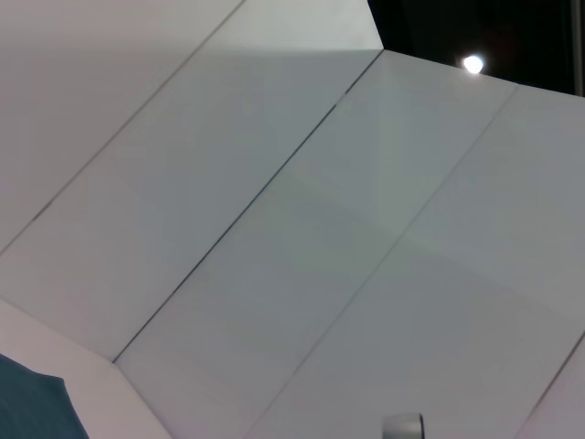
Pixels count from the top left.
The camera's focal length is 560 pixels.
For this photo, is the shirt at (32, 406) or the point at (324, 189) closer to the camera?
The shirt at (32, 406) is in front.

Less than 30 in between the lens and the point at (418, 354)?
no

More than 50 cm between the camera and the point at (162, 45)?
yes

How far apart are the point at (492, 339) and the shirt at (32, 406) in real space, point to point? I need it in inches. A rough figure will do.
It comes to 28 in.

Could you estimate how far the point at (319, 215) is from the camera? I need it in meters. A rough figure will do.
1.24 m.

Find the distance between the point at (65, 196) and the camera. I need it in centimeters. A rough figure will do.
Estimated at 103 cm.

